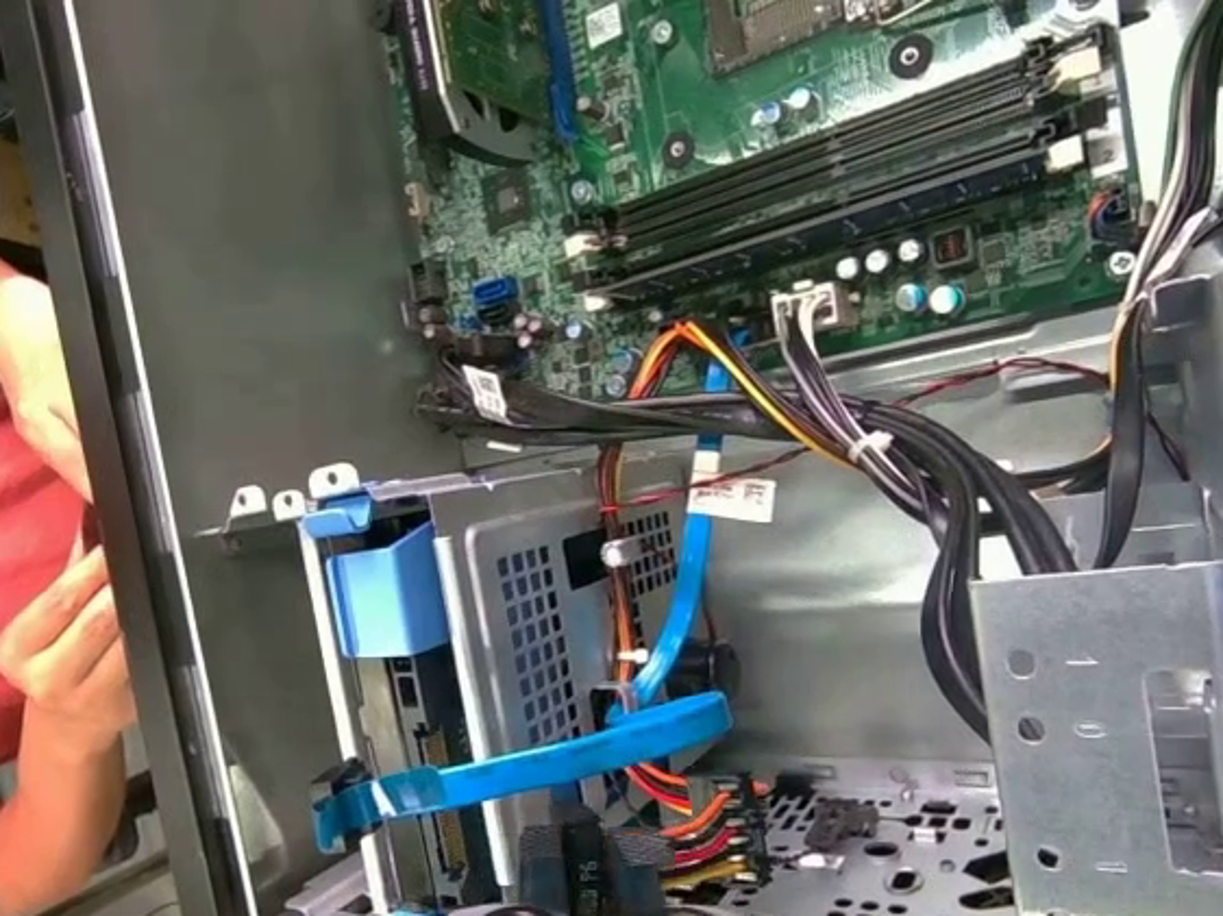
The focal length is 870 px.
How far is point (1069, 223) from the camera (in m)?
0.235
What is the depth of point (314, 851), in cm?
27.1
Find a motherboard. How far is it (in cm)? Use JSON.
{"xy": [629, 164], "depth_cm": 30.5}
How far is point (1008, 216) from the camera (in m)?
0.242
